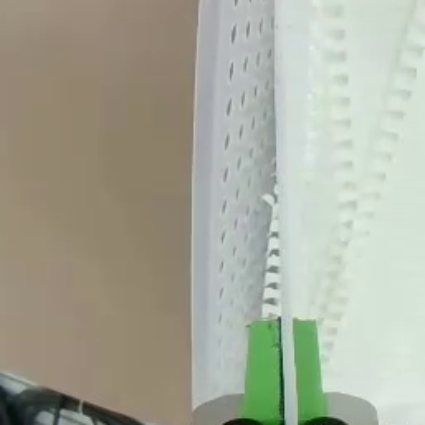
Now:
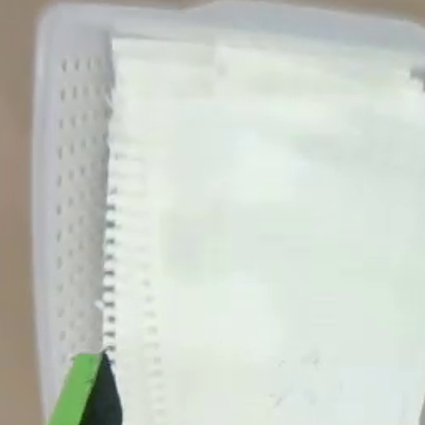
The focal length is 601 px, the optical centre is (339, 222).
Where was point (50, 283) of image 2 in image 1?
[214, 171]
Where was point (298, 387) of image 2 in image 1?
out of view
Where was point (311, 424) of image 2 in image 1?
out of view
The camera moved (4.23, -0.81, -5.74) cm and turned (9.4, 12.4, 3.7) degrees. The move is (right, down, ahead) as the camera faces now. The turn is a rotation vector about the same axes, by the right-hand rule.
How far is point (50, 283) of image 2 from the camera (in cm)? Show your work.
In image 1: (214, 171)
Lens distortion: too large to triangulate
Depth: about 23.3 cm
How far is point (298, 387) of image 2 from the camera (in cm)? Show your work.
In image 1: out of view, so can't triangulate
Depth: about 32.7 cm
